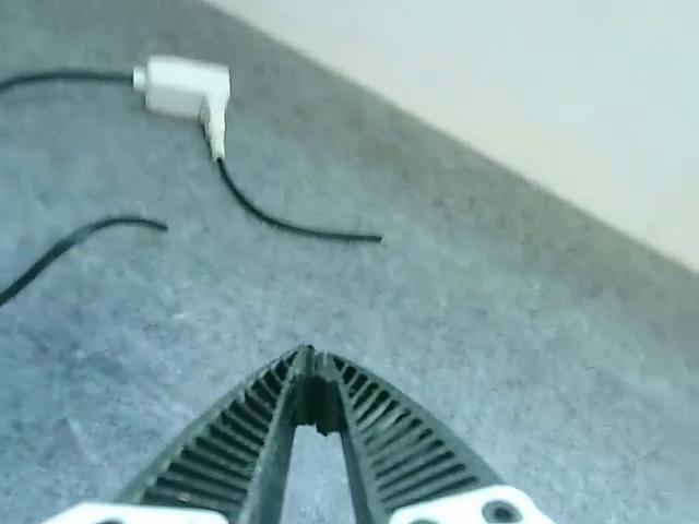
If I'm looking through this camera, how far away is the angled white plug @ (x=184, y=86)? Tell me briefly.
Maybe 31.2 centimeters.

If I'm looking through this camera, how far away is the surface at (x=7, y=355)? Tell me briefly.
Maybe 21.3 centimeters.

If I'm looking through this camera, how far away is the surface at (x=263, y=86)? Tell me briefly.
Maybe 37.2 centimeters.

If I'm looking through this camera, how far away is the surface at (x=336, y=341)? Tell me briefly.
Maybe 28.2 centimeters.

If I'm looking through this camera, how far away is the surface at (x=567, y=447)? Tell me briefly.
Maybe 30.7 centimeters.

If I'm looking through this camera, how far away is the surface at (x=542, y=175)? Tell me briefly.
Maybe 43.2 centimeters.

